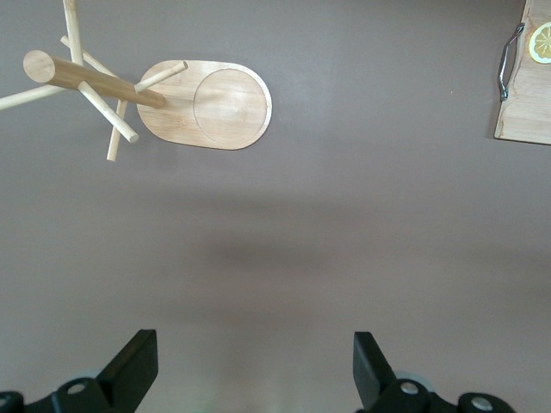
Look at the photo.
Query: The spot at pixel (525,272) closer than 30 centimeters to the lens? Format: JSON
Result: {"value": false}
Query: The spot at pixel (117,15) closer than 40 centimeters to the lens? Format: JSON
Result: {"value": false}
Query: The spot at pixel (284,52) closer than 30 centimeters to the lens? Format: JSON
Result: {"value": false}
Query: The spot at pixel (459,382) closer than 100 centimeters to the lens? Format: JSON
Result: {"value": true}
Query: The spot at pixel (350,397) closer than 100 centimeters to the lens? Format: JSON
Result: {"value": true}
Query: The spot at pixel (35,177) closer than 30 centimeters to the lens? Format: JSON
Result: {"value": false}
